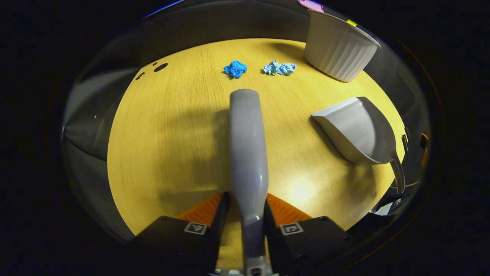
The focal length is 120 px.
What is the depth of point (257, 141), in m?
0.120
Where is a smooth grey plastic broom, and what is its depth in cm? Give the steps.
Pixel: (248, 153)
Endpoints: (231, 183), (268, 181)
Apparent span = √((268 − 231)² + (183 − 181)²) = 37 px
Real span ≈ 3.5 cm
Depth = focal length × real span / apparent span = 120 × 3.5 / 37 = 11.4 cm
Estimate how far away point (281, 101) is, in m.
0.198
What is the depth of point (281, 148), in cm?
17.0
